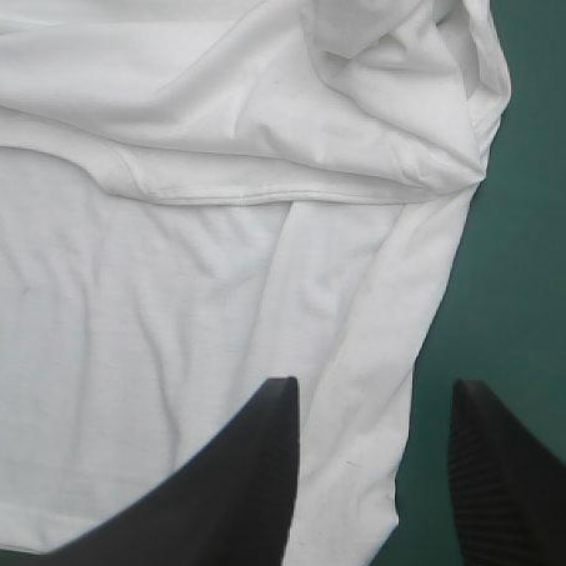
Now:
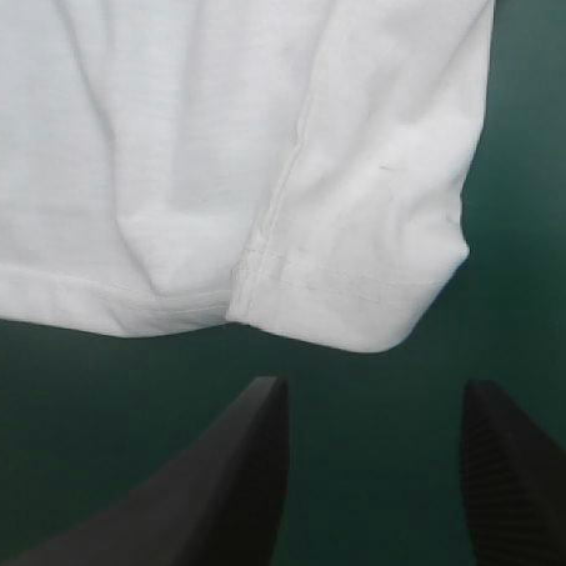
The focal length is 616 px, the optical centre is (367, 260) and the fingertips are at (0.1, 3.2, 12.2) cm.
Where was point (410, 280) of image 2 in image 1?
[363, 539]
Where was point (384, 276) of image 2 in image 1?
[347, 536]
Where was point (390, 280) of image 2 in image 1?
[351, 539]
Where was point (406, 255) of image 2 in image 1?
[361, 523]
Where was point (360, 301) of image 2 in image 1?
[332, 553]
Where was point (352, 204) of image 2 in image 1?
[329, 487]
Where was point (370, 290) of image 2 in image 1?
[338, 546]
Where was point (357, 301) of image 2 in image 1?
[330, 553]
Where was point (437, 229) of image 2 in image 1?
[381, 505]
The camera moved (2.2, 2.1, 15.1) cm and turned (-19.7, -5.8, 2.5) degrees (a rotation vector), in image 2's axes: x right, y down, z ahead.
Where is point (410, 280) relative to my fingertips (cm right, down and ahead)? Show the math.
Match in image 1: (363, 539)
Lens distortion: small, but the shift is too small to rely on once the turn is undone
Depth by eye ≈ 20.1 cm
Right of the camera = (x - centre x) * depth / focal length = (410 - 367) * 20.1 / 616 = 1.4 cm
Down from the camera = (y - centre y) * depth / focal length = (280 - 260) * 20.1 / 616 = 0.7 cm
From the fingertips = (right, down, depth) - fingertips = (1.4, 0.7, 20.1) - (0.1, 3.2, 12.2) = (1.3, -2.5, 7.9) cm
Between the fingers? no
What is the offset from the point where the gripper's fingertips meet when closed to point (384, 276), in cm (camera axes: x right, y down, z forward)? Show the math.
Match in image 1: (347, 536)
Lens distortion: small
With the camera's turn undone = (347, 536) rotated by (19.7, 5.8, -2.5) degrees = (416, 307)
Disparity in x = 416 - 384 = 32 px
Pixels from centre = 416 - 367 = 49 px
Depth = (focal length * move right - pixels from centre * move ahead) / disparity = (616 * 2.2 - 49 * 15.1) / 32 = (1355.2 - 739.9) / 32 = 615.3 / 32 = 19.2 cm
Right of the camera = (x - centre x) * depth / focal length = (384 - 367) * 19.2 / 616 = 0.5 cm
Down from the camera = (y - centre y) * depth / focal length = (276 - 260) * 19.2 / 616 = 0.5 cm
From the fingertips = (right, down, depth) - fingertips = (0.5, 0.5, 19.2) - (0.1, 3.2, 12.2) = (0.4, -2.7, 7.0) cm
Between the fingers? no
